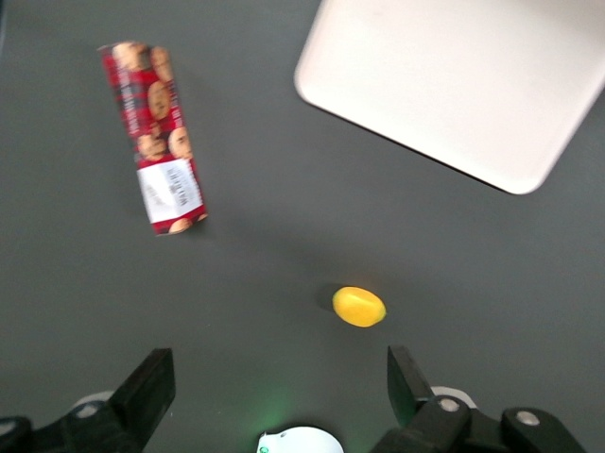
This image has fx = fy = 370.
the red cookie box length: 24 centimeters
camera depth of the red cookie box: 44 centimeters
